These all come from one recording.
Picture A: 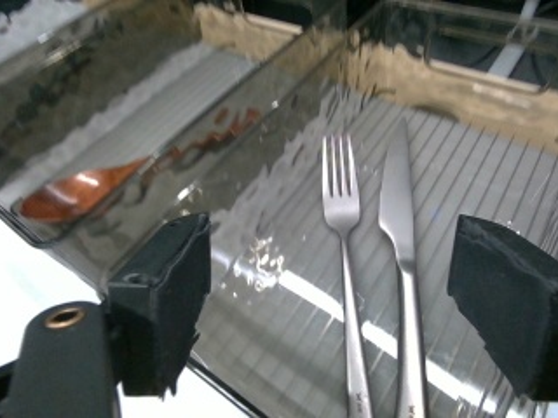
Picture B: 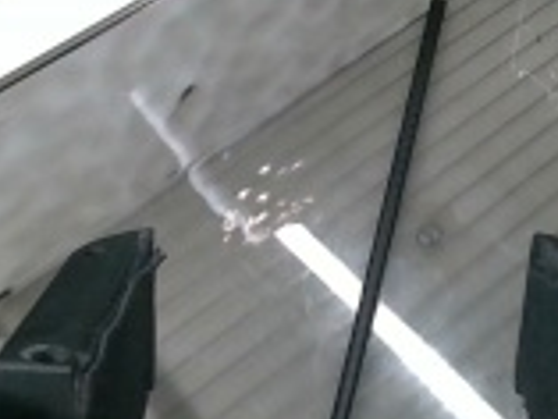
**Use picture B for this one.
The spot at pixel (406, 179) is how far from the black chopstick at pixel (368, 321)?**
Somewhere around 2.1 inches.

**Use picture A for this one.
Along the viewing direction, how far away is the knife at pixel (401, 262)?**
8.5 inches.

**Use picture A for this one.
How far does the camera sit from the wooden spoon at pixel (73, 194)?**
The depth is 10.6 inches.

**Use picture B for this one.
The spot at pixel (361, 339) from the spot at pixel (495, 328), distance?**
That's roughly 1.6 inches.

